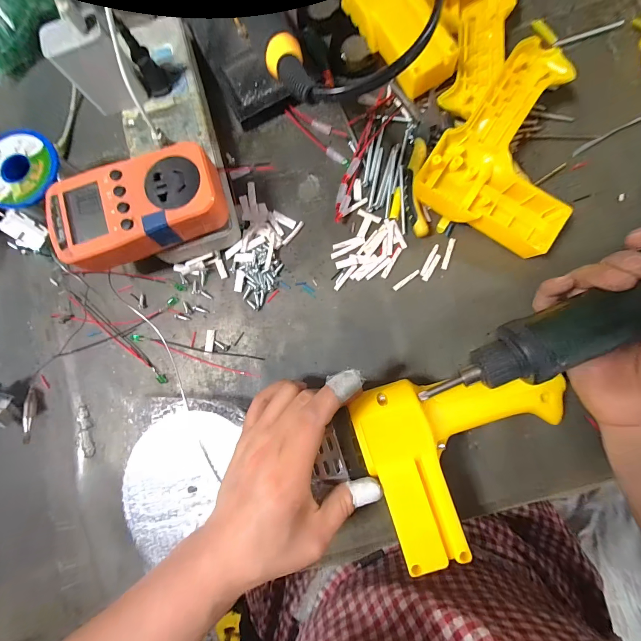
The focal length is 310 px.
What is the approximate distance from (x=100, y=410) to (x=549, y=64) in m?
0.479

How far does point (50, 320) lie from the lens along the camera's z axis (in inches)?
11.47

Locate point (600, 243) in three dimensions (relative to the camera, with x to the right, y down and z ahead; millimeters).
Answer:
(234, -64, 260)

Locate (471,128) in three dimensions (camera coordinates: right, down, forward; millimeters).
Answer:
(122, -156, 252)

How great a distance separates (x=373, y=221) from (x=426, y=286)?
7.5 cm

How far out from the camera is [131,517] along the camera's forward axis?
0.798 feet

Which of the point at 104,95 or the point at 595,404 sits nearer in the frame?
the point at 595,404

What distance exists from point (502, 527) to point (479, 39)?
1.543 ft

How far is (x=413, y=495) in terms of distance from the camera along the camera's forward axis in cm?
20.8

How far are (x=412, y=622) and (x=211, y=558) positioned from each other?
0.457 feet

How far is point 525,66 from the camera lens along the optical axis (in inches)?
10.18

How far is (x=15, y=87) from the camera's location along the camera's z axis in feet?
1.081

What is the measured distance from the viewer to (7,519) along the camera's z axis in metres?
0.271

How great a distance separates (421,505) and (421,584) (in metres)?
0.078

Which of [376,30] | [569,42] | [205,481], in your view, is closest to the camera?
[205,481]

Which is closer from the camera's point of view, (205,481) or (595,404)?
(595,404)

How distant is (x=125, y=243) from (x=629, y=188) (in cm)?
41.5

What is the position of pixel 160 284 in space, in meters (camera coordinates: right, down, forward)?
(-0.149, -0.033, 0.288)

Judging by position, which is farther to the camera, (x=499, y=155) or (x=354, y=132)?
(x=354, y=132)

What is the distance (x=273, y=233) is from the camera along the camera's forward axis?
28.1 centimetres

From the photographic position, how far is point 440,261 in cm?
27.1

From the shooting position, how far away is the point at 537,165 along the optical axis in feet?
0.938

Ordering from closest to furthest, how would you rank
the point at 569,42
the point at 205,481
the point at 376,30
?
the point at 205,481
the point at 376,30
the point at 569,42
